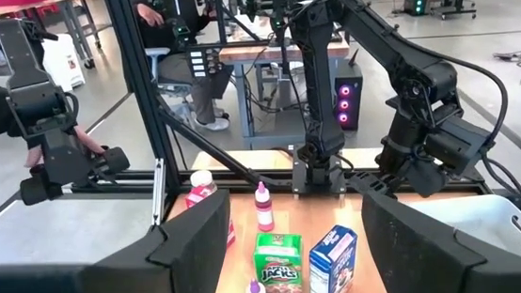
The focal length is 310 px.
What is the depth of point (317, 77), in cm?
59.6
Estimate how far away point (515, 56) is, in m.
3.709
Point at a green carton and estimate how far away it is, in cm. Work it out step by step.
Location: (277, 265)
Opposite edges: (255, 266), (301, 266)
Span in pixels = 301 − 255 = 46 px
Actual span ≈ 7.2 cm
Depth = focal length × actual span / span in pixels = 310 × 7.2 / 46 = 48.5 cm
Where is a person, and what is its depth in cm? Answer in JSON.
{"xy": [173, 13], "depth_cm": 185.7}
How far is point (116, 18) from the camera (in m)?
0.553
